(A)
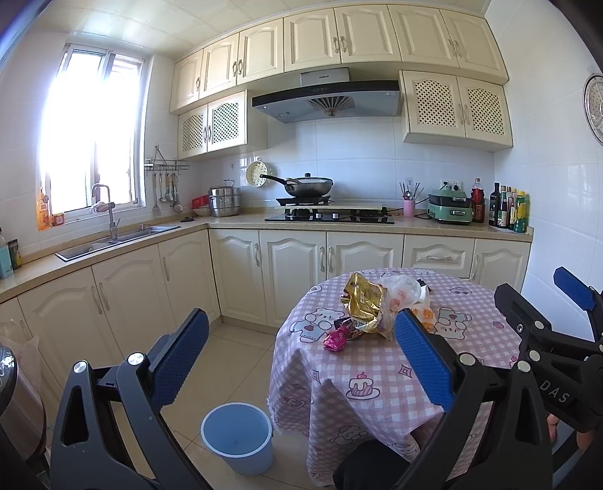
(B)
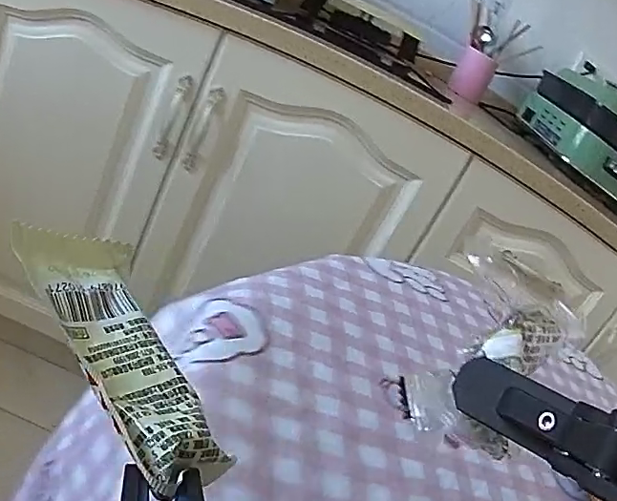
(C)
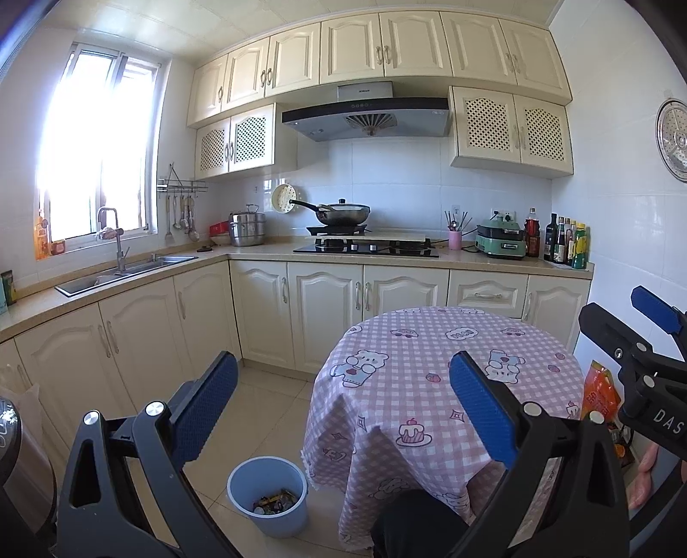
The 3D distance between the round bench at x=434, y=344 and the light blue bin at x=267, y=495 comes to 822 millimeters.
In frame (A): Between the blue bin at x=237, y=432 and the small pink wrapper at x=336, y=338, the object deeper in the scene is the blue bin.
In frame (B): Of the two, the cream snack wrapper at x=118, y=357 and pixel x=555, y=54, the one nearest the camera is the cream snack wrapper at x=118, y=357.
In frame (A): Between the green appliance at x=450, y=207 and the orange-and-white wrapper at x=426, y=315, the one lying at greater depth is the green appliance.
